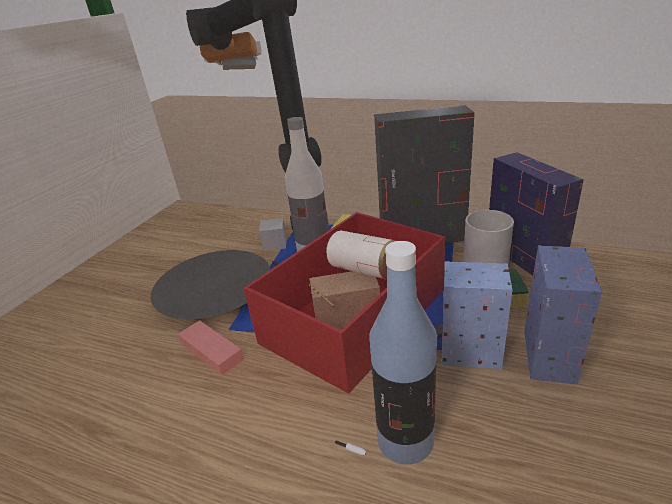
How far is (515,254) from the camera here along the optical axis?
912mm

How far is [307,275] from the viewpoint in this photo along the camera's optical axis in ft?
2.774

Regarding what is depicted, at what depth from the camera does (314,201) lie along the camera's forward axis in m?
0.935

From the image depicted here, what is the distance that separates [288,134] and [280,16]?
0.750 ft

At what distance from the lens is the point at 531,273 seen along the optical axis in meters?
0.883

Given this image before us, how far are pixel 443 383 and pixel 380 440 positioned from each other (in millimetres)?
148

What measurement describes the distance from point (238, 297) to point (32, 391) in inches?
14.02

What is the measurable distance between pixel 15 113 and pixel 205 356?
625 millimetres

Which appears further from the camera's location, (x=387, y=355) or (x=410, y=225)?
(x=410, y=225)

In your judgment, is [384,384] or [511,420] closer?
[384,384]

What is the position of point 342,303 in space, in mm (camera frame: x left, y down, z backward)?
(-12, 86, -762)

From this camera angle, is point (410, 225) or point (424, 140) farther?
point (410, 225)

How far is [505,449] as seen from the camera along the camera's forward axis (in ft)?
1.899

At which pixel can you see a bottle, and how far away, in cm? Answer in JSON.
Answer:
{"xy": [403, 364], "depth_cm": 48.4}

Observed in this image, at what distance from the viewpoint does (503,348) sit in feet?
2.188

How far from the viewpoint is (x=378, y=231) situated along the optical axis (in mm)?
901

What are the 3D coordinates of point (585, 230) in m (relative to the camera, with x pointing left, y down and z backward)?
(-1.387, -0.119, -2.459)

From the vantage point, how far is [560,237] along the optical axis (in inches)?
32.36

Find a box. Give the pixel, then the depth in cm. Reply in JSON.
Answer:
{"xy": [560, 313], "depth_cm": 59.3}
